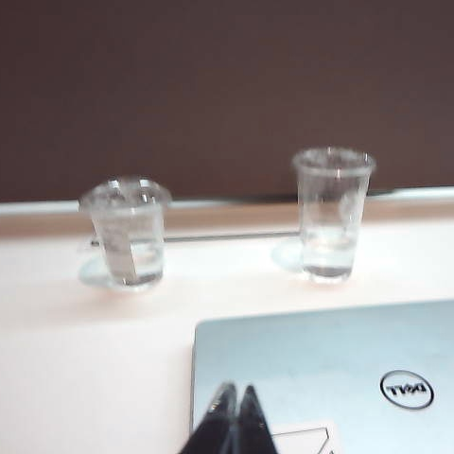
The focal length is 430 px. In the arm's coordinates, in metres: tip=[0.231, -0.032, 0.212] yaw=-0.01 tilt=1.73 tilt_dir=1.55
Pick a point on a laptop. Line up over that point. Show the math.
Laptop: pixel (396, 341)
Spot straight below the gripper: below the picture
Error right in the picture ≈ 0.110 m
Error up in the picture ≈ 0.254 m
Picture right, in the arm's axes = (cos(yaw), sin(yaw)) = (cos(-0.01), sin(-0.01)) = (1.000, -0.010)
Picture up, in the arm's axes = (-sin(yaw), cos(yaw)) = (0.010, 1.000)
Move = error right · picture right + error up · picture up = 0.110 · (1.000, -0.010) + 0.254 · (0.010, 1.000) = (0.113, 0.253) m
Target = tip + move = (0.231, -0.032) + (0.113, 0.253) = (0.344, 0.221) m
Length of the move = √(0.113² + 0.253²) = 0.277 m
Already lined up (within 0.02 m)? 0.277 ≥ 0.02, so no
